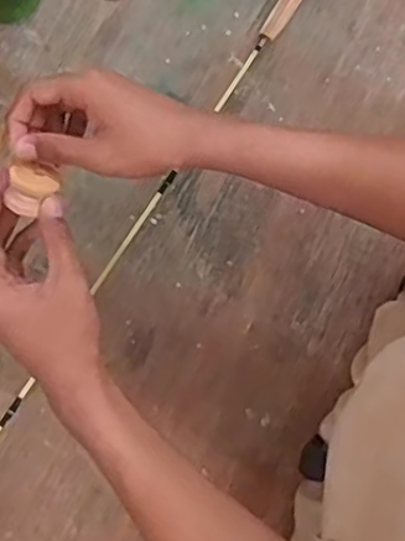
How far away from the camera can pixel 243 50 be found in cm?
65.3

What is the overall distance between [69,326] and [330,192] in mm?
182

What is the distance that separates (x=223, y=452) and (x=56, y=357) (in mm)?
225

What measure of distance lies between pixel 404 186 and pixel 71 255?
0.212m

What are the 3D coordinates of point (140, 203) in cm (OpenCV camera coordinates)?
(-5.7, -6.3, 64.0)

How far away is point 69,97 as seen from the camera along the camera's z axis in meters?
0.437

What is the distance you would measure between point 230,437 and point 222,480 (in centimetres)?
3.4

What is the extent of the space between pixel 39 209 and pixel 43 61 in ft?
0.798

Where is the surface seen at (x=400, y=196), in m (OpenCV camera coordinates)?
(0.119, -0.046, 0.428)

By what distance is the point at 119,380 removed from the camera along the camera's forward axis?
61.9 cm

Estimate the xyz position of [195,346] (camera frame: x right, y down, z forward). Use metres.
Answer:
(-0.007, 0.062, 0.626)

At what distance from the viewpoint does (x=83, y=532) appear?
2.006 ft

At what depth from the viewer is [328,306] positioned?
63.3 cm

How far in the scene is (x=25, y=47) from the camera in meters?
0.644

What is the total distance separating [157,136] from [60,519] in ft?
1.131

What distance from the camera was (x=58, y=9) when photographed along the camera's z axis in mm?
643

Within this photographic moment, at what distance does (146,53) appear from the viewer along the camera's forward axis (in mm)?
641

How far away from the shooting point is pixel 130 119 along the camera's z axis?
43.6 cm
